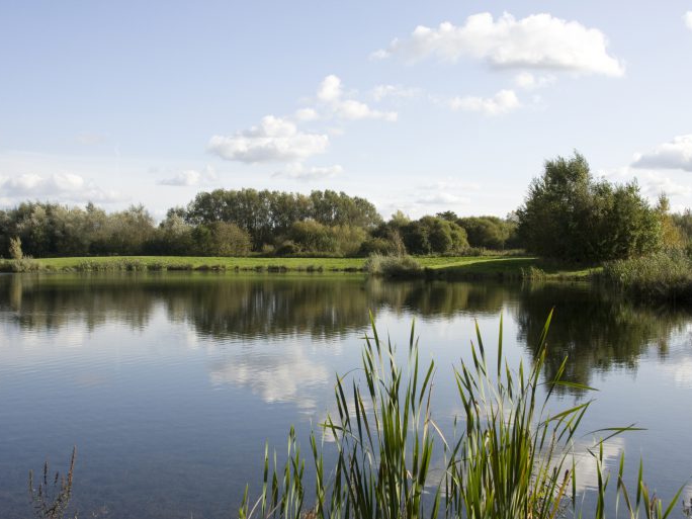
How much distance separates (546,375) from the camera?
11136mm

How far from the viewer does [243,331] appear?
16751 mm

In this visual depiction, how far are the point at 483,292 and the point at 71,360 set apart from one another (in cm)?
2043

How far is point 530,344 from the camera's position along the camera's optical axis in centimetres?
1464

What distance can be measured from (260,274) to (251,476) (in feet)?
130

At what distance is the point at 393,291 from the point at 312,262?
22162 mm

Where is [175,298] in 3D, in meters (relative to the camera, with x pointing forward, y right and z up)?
(25.90, -6.70, -1.55)

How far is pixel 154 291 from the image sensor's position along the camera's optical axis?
96.6 feet

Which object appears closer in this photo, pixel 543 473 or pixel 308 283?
pixel 543 473

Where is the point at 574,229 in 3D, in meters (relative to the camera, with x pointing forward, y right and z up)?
(34.58, 12.02, 1.60)

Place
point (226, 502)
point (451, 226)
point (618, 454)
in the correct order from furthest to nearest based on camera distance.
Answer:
point (451, 226)
point (618, 454)
point (226, 502)

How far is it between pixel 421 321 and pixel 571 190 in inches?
851

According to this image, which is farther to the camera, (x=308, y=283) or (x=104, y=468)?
(x=308, y=283)

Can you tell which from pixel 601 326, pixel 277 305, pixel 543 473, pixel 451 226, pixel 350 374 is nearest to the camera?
pixel 543 473

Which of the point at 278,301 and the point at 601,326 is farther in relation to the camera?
the point at 278,301

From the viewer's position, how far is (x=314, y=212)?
7090 cm

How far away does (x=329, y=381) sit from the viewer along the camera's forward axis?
1063cm

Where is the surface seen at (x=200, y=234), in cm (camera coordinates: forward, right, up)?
(5999, -1322, 230)

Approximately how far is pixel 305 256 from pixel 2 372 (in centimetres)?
4629

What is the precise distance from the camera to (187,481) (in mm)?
6294

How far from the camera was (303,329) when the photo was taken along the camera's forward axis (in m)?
17.3

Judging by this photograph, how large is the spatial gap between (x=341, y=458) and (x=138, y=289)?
29.0m

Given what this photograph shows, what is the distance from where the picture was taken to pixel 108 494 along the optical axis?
5958 mm
